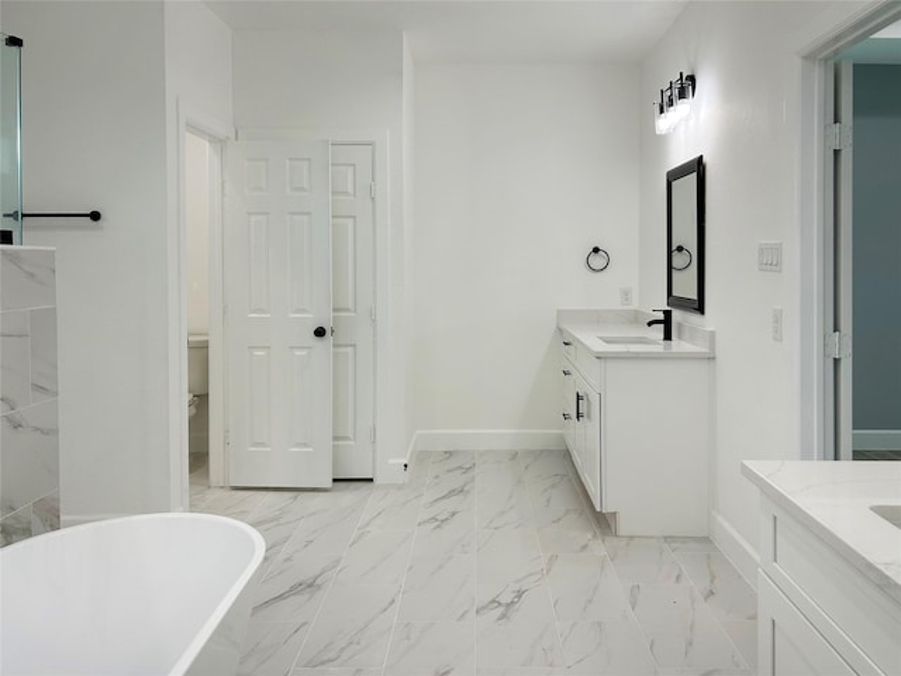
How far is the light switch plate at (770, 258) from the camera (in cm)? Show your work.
Endpoints: (770, 241), (770, 271)
Physical span: about 11.5 cm
Span in pixels = 271 - 241 = 30 px
Focal length: about 740 px
Depth = focal length * physical span / span in pixels = 740 * 11.5 / 30 = 283.7 cm
